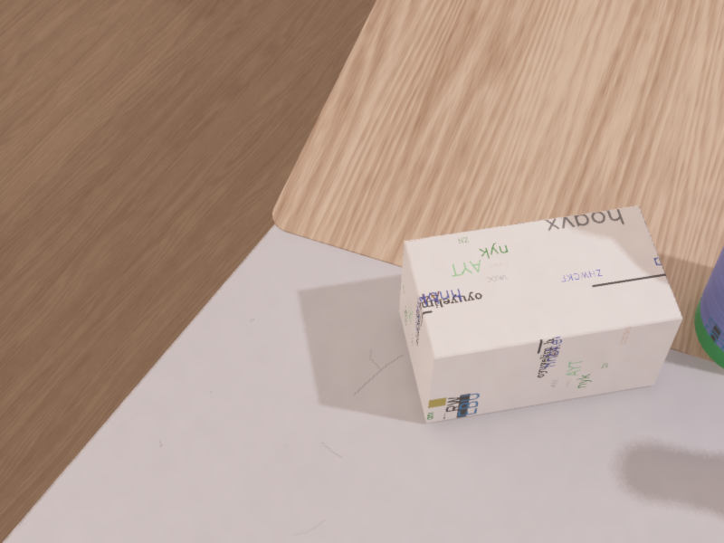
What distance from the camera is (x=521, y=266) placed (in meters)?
0.66

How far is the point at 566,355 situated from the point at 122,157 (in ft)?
4.70

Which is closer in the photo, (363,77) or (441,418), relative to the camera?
(441,418)

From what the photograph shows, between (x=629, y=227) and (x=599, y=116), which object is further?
(x=599, y=116)

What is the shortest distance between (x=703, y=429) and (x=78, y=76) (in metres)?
1.59

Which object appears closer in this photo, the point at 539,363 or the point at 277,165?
the point at 539,363

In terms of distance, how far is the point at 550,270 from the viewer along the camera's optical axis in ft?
2.17

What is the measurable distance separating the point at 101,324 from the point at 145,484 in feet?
3.85

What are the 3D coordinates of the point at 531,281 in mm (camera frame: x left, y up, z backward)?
(-89, -5, -656)

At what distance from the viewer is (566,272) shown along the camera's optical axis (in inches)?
25.96

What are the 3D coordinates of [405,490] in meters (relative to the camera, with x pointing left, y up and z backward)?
(-0.024, -0.117, -0.672)

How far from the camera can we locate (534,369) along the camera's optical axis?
66.2 centimetres

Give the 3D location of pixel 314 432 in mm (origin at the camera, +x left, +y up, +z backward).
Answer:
(26, -88, -690)

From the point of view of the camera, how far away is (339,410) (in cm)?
69.7

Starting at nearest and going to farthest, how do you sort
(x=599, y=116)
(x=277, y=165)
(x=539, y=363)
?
(x=539, y=363), (x=599, y=116), (x=277, y=165)

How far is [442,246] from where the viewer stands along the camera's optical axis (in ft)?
2.19

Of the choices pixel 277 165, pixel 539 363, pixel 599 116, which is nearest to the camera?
pixel 539 363

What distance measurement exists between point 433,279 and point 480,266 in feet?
0.09

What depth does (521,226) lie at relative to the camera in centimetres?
67.5

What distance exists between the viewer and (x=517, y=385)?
674 millimetres

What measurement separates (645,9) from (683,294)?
0.766 ft

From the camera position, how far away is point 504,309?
2.121ft

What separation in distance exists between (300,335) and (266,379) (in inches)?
1.35
